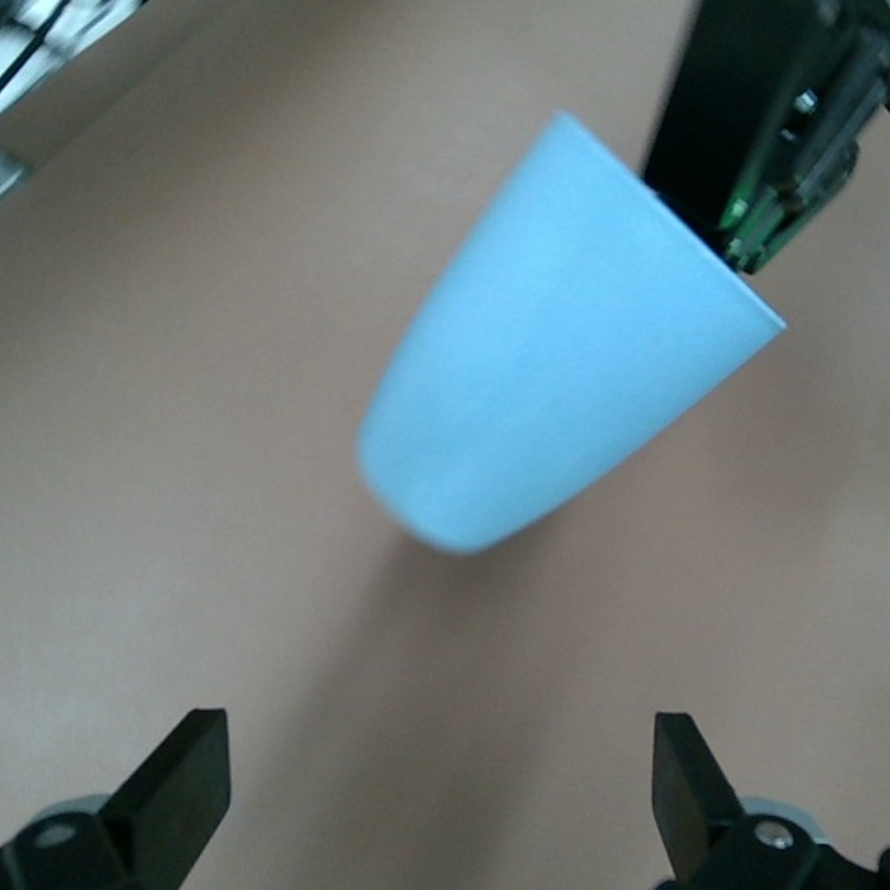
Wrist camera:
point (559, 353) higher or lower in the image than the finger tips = higher
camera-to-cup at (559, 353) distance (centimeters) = 23.1
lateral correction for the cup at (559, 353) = right
